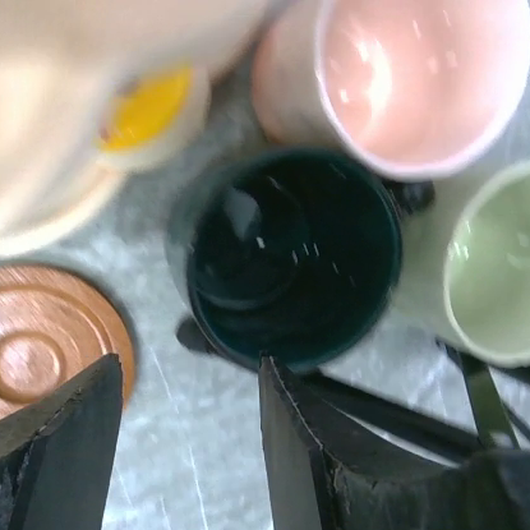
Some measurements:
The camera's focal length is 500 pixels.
Q: Gripper shoves the dark green mug sideways, camera view: which way does it go, right or left?
A: Right
Q: Suppose the photo fades out column by column, beginning on the right. Is the brown saucer at (12, 331) gone before the middle of the picture?
A: No
Q: Which half of the photo would you search to find the brown saucer at (12, 331), right or left?
A: Left
